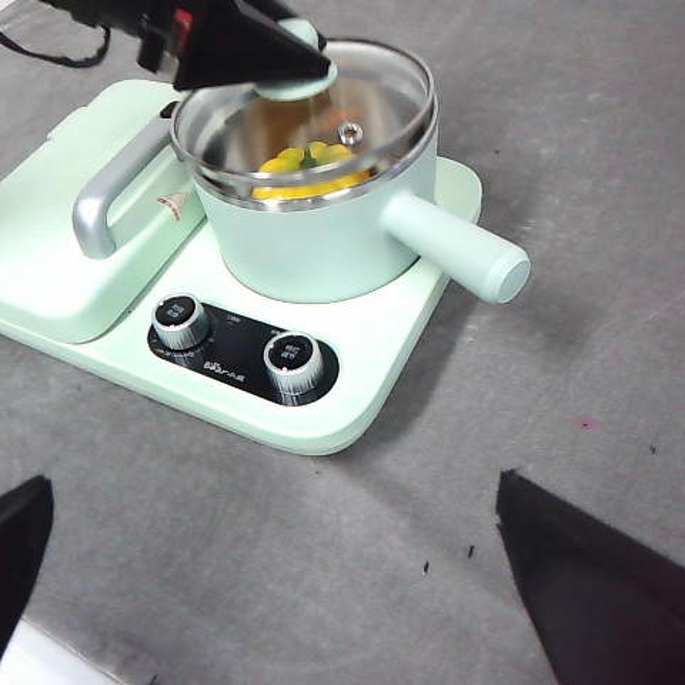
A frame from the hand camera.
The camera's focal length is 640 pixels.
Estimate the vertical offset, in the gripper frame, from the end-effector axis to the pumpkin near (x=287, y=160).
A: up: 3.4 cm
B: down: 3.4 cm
A: up: 3.4 cm
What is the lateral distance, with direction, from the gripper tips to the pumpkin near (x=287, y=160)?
Right: 0.9 cm
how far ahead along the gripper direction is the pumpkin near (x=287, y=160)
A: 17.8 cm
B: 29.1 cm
B: 29.1 cm
